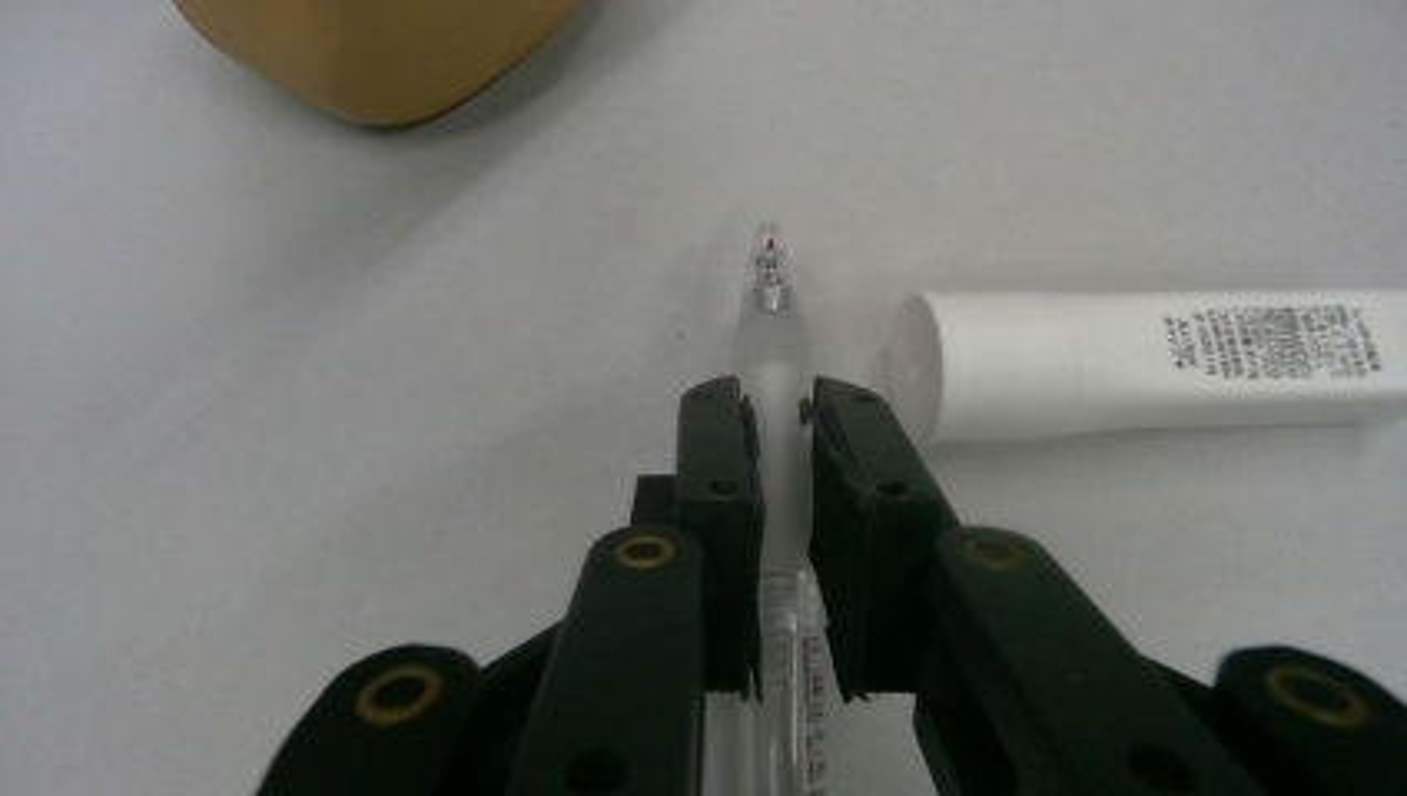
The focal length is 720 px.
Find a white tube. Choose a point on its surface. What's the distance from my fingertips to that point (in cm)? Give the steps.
Where the fingertips would meet: pixel (765, 445), depth ≈ 11.4 cm
White tube: pixel (1017, 366), depth ≈ 10.6 cm
Ahead = object depth - fingertip depth = 10.6 - 11.4 = -0.8 cm
Right of the fingertips ≈ 3.7 cm
Down from the fingertips ≈ -1.2 cm
Total distance = √(ahead² + right² + down²) = √((-0.8)² + 3.7² + (-1.2)²) = 4.0 cm
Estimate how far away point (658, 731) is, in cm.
5.0
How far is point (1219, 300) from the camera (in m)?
0.114
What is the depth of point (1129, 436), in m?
0.128
